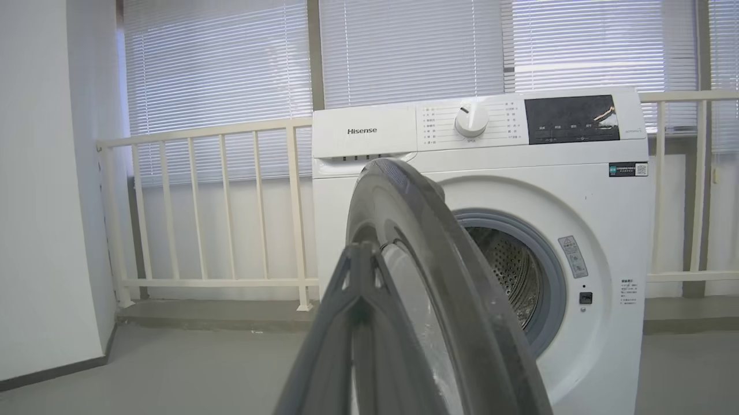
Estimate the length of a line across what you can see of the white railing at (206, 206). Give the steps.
True size ≈ 75.2 cm
Endpoints: (204, 128), (210, 286)
Size in the image = √((210 − 204)² + (286 − 128)²) = 158 px
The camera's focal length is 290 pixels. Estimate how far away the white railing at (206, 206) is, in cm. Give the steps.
Distance from the camera = focal length × true size ÷ size in the image = 290 × 75.2 ÷ 158 = 138.0 cm
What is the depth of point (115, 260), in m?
1.264
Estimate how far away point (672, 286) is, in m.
1.187
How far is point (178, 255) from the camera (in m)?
1.405
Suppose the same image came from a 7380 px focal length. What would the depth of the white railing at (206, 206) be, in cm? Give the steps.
Distance from the camera = focal length × true size ÷ size in the image = 7380 × 75.2 ÷ 158 = 3512.5 cm
